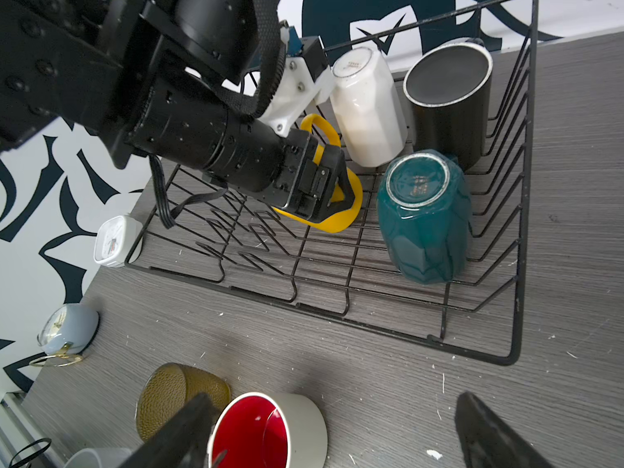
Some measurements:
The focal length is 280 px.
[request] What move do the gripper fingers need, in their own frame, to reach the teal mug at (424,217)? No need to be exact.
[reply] right: 3 in / up: 1 in / forward: 5 in
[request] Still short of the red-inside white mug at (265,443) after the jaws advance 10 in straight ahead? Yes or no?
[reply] no
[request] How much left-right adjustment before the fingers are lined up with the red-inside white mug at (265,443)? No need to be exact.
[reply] left: 3 in
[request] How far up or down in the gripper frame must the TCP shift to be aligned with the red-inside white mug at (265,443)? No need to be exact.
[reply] down: 9 in
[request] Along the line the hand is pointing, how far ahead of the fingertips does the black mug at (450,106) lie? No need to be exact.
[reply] 8 in
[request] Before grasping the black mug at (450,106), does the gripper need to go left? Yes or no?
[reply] no
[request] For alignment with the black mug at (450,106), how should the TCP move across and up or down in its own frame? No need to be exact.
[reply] right: 4 in / up: 3 in
